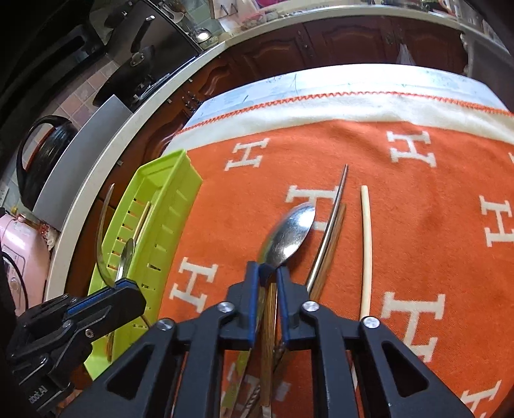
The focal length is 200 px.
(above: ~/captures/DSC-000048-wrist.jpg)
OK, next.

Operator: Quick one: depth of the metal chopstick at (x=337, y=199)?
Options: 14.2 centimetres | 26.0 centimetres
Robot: 14.2 centimetres
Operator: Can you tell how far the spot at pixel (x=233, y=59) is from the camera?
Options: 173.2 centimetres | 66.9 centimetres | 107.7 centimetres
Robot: 66.9 centimetres
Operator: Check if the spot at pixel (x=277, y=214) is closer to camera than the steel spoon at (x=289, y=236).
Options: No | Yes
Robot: No
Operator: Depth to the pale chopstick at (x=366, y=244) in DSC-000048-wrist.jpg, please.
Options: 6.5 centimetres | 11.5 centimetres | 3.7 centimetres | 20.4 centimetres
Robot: 11.5 centimetres
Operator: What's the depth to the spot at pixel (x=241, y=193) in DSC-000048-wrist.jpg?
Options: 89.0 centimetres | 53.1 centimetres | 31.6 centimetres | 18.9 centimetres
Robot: 18.9 centimetres
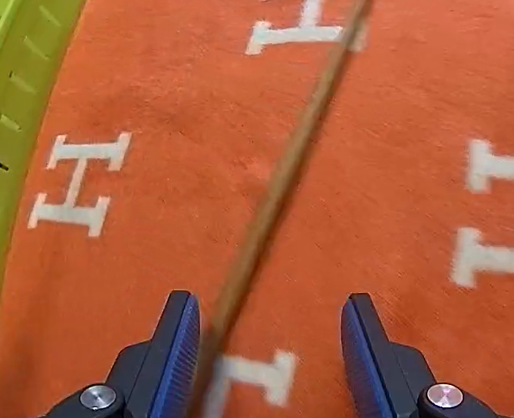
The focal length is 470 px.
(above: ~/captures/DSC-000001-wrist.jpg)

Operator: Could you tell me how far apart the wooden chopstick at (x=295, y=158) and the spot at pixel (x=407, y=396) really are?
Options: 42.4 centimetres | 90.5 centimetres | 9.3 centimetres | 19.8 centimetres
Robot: 9.3 centimetres
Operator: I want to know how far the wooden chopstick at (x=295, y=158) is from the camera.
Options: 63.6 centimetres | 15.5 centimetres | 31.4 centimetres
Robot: 15.5 centimetres
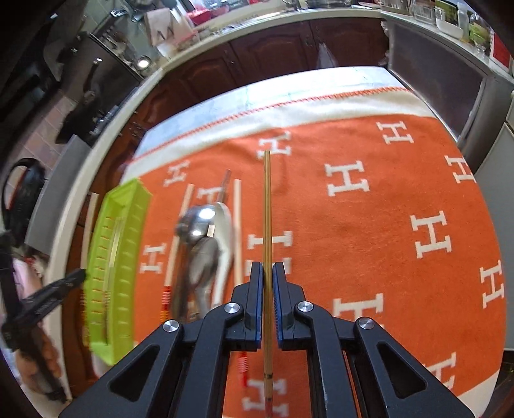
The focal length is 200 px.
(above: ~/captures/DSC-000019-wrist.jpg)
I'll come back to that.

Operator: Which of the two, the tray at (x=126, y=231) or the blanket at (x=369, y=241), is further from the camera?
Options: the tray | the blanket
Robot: the tray
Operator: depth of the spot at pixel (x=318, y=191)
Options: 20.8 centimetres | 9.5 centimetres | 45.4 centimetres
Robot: 20.8 centimetres
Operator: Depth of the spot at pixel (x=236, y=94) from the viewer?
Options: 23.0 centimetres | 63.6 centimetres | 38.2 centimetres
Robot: 38.2 centimetres
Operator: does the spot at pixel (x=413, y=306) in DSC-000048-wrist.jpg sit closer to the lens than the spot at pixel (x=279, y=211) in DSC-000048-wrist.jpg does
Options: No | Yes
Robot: Yes
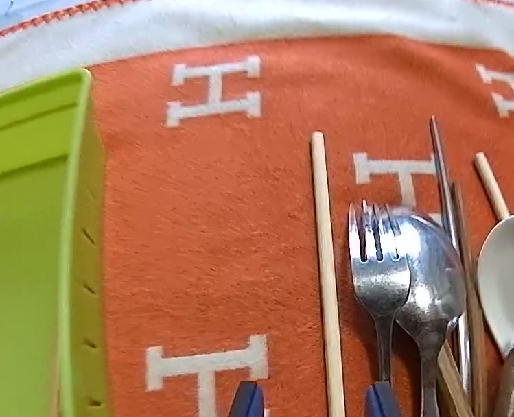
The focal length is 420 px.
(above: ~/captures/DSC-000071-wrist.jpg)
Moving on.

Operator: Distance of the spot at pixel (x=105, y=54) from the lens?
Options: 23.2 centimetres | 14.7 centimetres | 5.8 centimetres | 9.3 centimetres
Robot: 23.2 centimetres
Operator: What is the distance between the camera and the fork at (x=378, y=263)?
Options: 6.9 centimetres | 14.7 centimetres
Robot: 14.7 centimetres
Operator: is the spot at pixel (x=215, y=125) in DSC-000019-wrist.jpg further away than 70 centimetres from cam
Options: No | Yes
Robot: No
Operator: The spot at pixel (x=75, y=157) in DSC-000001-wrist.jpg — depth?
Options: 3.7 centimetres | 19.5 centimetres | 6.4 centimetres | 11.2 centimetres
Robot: 19.5 centimetres
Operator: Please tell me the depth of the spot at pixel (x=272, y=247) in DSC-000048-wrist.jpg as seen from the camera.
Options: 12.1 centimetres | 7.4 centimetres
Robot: 12.1 centimetres
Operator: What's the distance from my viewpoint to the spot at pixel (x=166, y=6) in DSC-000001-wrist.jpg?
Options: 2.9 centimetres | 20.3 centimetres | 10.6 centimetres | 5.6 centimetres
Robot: 20.3 centimetres
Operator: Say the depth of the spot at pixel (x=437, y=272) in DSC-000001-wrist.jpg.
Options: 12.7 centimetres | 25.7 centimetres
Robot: 12.7 centimetres
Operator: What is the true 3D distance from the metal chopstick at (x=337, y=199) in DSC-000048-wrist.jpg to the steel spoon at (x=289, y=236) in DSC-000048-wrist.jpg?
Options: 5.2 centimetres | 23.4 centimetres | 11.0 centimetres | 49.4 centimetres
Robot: 5.2 centimetres
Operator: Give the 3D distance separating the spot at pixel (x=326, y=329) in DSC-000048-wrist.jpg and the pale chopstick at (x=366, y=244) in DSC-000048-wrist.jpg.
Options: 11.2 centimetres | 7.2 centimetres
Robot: 7.2 centimetres
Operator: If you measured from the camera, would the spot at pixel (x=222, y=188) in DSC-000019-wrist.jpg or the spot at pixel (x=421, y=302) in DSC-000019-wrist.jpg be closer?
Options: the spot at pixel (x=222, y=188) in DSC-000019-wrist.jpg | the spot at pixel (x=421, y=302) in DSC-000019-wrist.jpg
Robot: the spot at pixel (x=421, y=302) in DSC-000019-wrist.jpg
